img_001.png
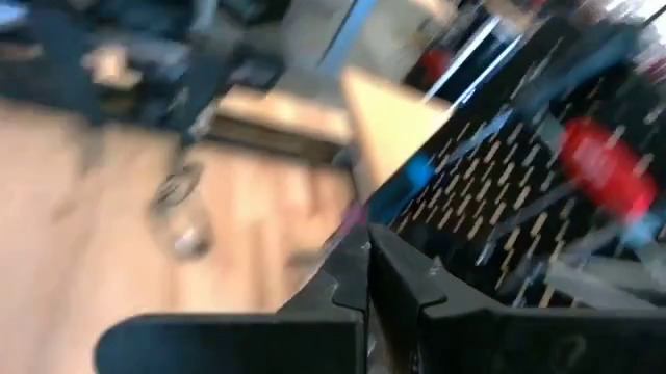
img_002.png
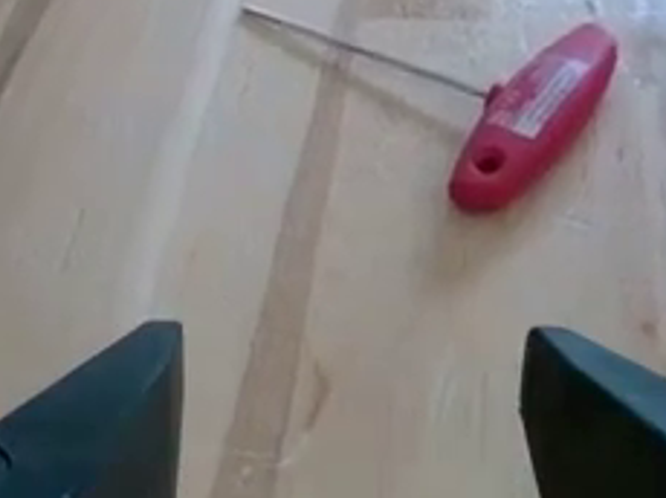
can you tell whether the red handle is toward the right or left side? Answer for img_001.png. right
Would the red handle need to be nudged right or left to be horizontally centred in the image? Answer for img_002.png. left
